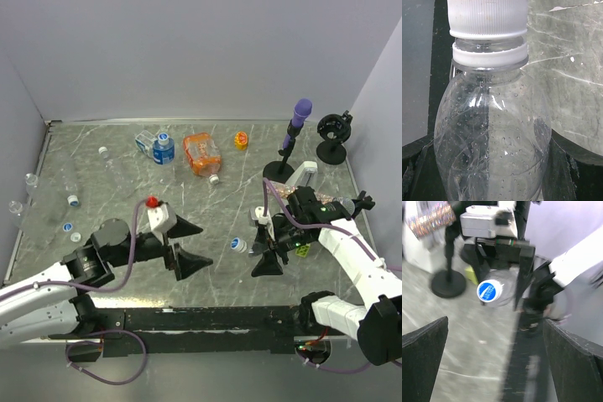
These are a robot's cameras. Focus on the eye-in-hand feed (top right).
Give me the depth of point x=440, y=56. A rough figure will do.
Approximately 14 inches.
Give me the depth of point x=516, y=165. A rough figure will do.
Approximately 3 inches.
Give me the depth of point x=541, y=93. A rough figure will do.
Approximately 11 inches.
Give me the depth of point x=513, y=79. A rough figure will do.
Approximately 3 inches.
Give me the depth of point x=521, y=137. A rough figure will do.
Approximately 3 inches.
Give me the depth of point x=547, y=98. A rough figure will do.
Approximately 11 inches.
